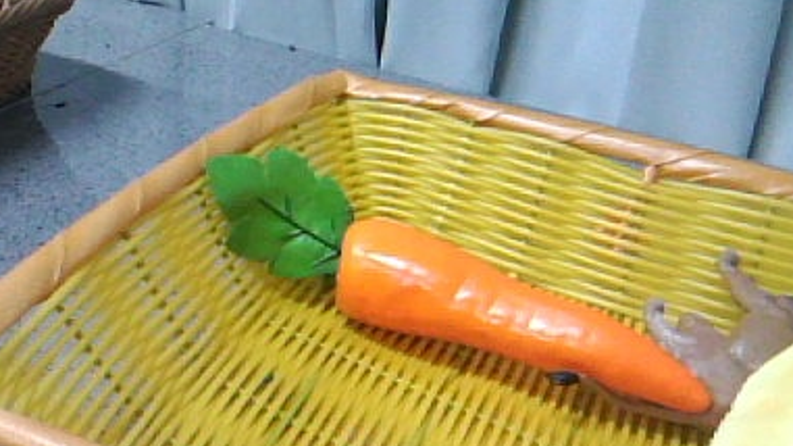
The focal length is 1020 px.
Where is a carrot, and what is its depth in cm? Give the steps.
Position in the image: (406, 282)
Endpoints: (208, 177), (656, 406)
Size in the image = √((656 - 208)² + (406 - 177)²) = 503 px
Real size ≈ 17.8 cm
Depth = focal length × real size / size in the image = 1020 × 17.8 / 503 = 36.1 cm
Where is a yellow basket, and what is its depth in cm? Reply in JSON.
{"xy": [138, 361], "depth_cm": 32.8}
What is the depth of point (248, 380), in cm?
35.7
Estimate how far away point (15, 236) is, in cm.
44.2
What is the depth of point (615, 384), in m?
0.351
